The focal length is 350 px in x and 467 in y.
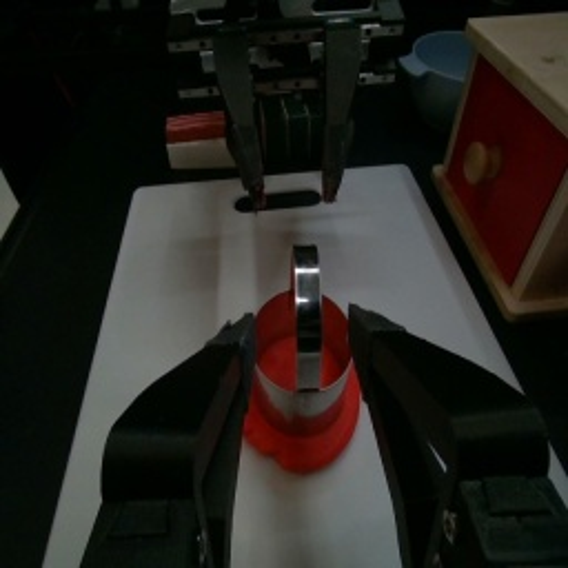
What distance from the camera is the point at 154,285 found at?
25.2 centimetres

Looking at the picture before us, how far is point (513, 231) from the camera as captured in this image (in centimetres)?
23.0

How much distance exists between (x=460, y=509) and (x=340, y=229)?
0.23 meters

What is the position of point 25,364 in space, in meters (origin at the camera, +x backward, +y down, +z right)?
(-0.214, 0.038, -0.161)

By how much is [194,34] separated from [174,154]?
15.5 centimetres

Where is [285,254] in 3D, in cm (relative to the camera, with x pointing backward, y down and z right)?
(-27.2, -1.7, 0.1)

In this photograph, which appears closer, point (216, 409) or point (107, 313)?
point (216, 409)

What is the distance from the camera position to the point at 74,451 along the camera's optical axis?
0.608 feet

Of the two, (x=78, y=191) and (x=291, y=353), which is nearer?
(x=291, y=353)

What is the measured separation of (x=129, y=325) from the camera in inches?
9.14

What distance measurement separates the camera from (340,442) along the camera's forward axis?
0.19 m

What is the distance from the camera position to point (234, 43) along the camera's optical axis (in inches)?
7.46

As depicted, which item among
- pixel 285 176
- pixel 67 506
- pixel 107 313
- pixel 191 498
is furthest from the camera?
pixel 285 176

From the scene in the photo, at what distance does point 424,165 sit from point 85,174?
1.088ft

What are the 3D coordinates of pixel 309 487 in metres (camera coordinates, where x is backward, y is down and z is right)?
(-0.178, 0.079, 0.013)

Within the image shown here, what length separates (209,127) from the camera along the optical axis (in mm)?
329

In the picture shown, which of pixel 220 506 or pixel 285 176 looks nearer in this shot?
pixel 220 506

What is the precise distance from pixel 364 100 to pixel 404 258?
8.36 inches

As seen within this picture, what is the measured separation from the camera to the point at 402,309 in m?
0.24

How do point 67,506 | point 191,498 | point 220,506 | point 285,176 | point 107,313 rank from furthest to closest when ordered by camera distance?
point 285,176
point 107,313
point 67,506
point 220,506
point 191,498

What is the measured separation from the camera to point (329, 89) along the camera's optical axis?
7.78 inches

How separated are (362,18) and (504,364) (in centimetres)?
18.1

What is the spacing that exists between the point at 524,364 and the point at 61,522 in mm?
272
